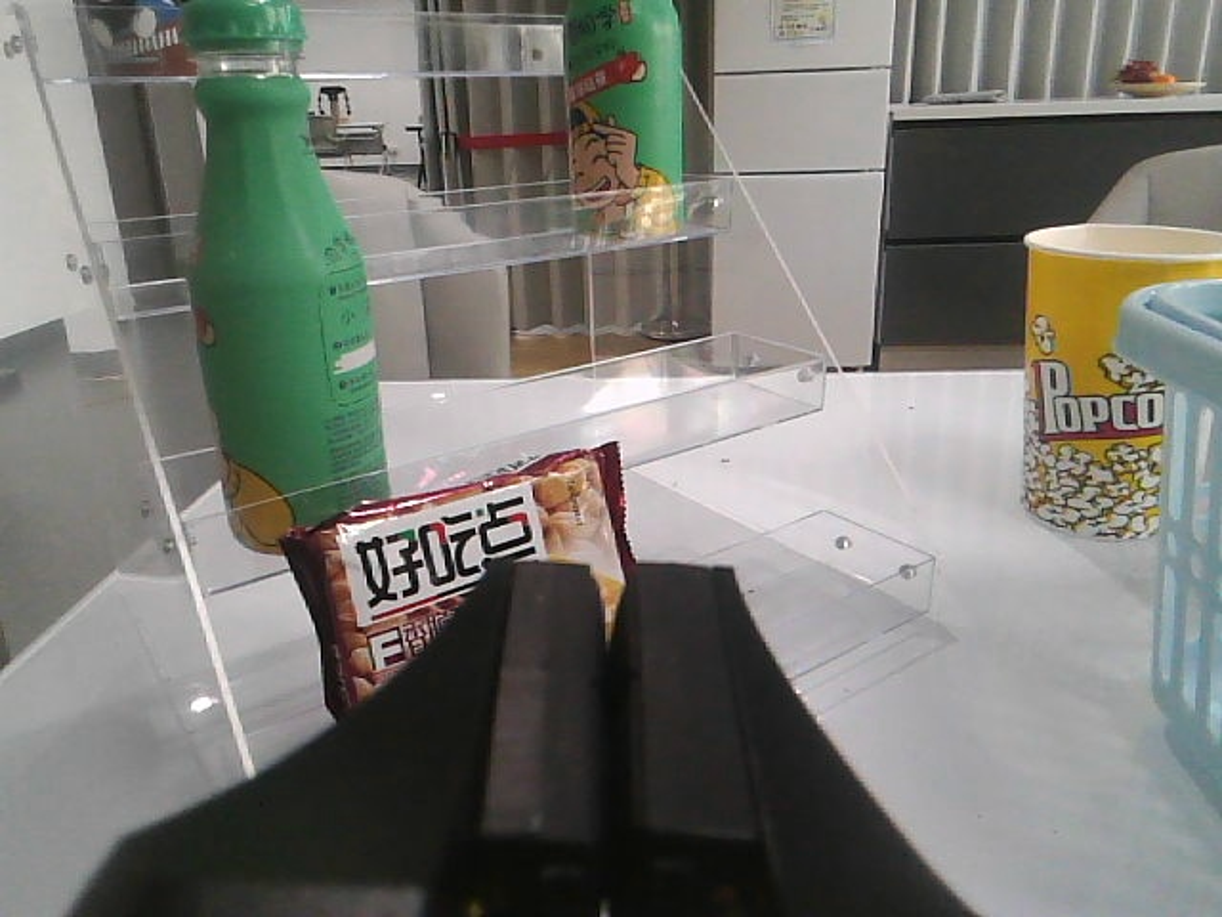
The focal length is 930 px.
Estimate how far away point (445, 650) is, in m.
0.090
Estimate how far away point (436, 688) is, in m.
0.083
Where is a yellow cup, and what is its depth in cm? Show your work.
Location: (1093, 440)
Edge pixels: (1120, 537), (1123, 226)
Apparent size = sqrt((1123 - 1120)^2 + (537 - 226)^2) = 311 px
Physical size ≈ 19.6 cm
Depth = focal length * physical size / apparent size = 930 * 19.6 / 311 = 58.6 cm
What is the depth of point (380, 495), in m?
0.377
